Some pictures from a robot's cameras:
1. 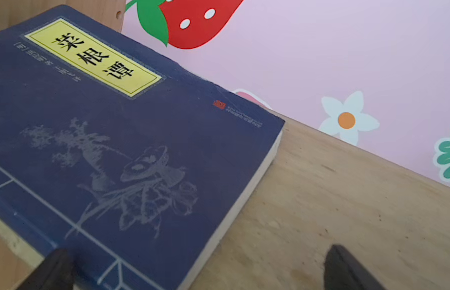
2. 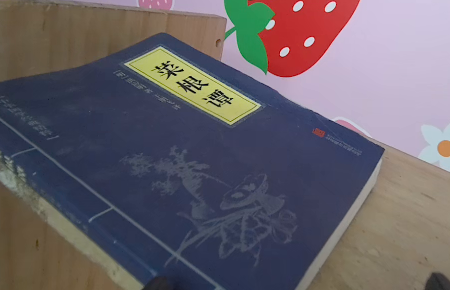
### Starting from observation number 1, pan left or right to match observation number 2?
left

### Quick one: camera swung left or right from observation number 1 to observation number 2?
left

